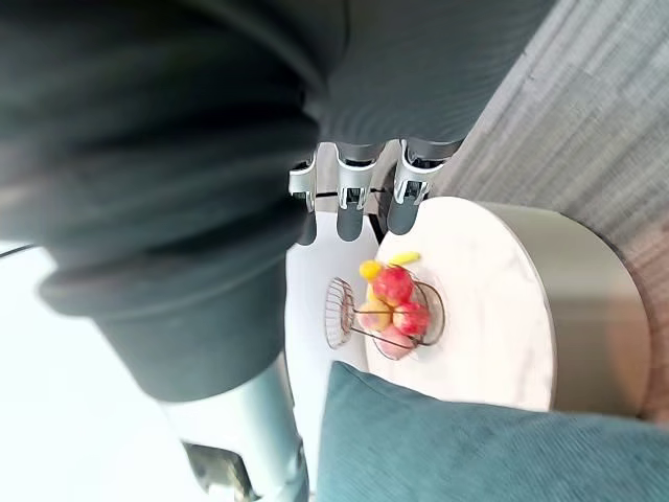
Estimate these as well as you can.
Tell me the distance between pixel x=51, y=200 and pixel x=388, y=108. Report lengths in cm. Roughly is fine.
7 cm
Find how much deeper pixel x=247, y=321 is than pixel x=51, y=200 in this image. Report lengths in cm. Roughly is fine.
2 cm
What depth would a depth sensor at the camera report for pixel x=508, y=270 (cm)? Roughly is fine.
47 cm
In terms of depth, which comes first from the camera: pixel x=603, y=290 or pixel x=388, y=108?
pixel x=388, y=108
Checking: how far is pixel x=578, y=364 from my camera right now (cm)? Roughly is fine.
44 cm
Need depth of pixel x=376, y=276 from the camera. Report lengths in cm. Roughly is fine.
68 cm
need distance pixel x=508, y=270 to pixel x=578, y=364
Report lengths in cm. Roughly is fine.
16 cm
